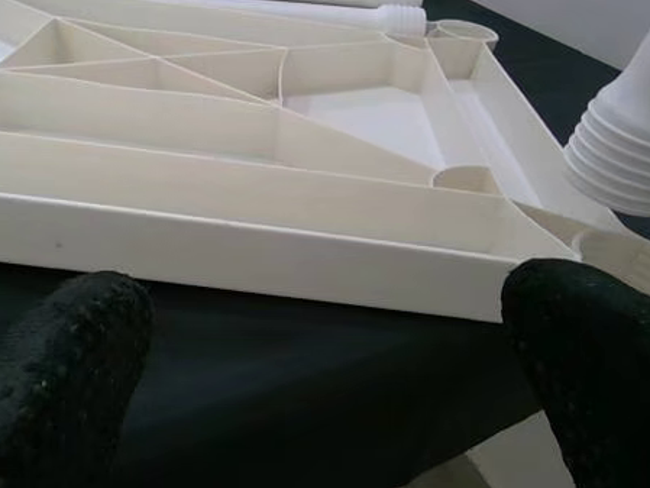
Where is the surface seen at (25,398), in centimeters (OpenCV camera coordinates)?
(-3.1, 1.6, 6.0)

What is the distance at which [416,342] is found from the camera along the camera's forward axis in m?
0.240

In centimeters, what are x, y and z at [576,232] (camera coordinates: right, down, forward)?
(10.8, -0.5, 26.0)

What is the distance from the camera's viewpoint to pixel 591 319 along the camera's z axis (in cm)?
8.0

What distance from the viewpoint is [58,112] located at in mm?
308

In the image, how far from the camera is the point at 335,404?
21.6 centimetres

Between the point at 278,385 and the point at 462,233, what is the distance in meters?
0.109

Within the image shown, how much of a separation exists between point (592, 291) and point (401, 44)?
40.4 cm

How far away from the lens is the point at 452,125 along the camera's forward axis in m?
0.364

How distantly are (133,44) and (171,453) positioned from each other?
0.306 metres

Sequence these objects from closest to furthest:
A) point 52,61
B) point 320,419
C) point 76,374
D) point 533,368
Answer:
1. point 76,374
2. point 533,368
3. point 320,419
4. point 52,61

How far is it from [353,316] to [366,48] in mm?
273

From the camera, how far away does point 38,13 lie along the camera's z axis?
0.373 meters

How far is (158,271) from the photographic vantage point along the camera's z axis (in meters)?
0.225

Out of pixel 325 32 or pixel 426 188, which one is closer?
pixel 426 188

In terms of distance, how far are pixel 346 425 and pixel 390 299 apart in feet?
0.167

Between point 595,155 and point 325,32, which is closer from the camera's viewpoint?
point 595,155

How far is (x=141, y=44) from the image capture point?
15.66 inches

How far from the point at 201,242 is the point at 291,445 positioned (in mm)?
80

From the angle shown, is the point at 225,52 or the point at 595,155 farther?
the point at 225,52

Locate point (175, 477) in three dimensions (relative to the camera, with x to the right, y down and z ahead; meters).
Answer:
(-0.047, 0.074, 0.185)

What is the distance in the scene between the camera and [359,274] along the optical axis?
0.228m

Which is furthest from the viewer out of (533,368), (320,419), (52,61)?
(52,61)
